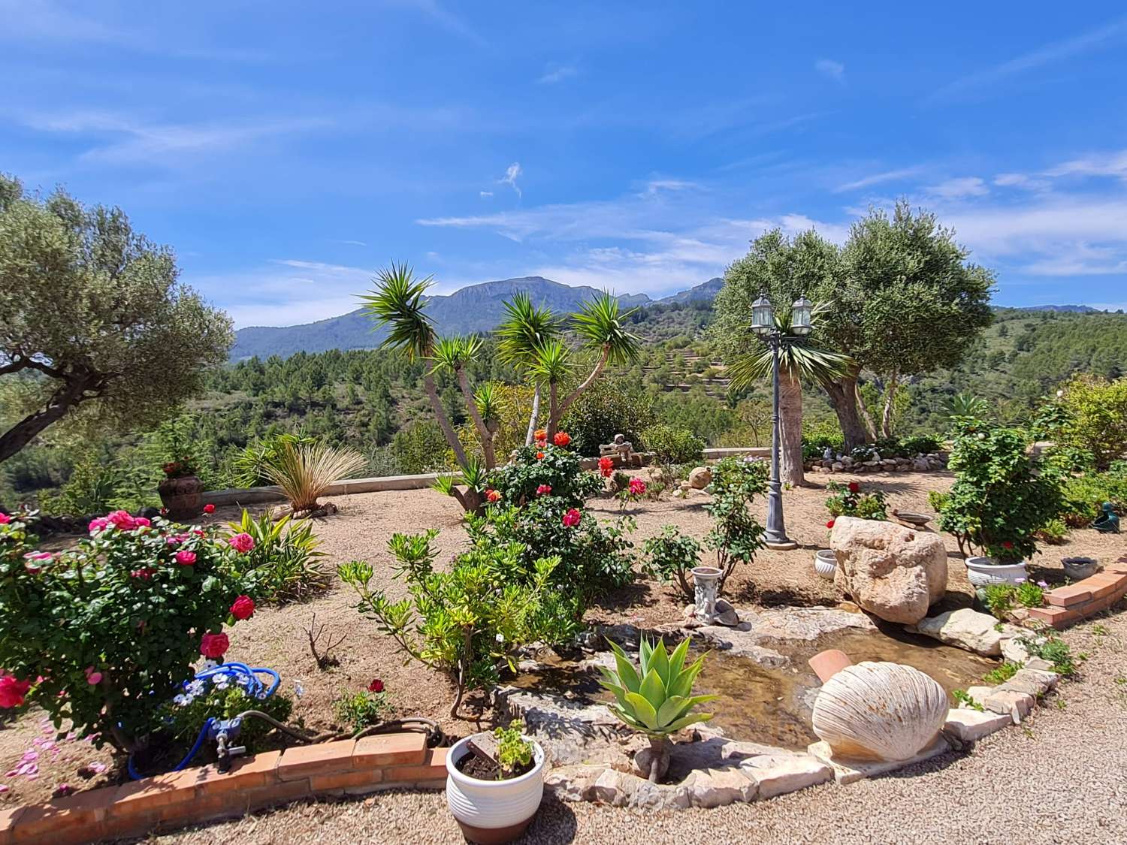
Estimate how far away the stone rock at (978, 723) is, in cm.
310.0
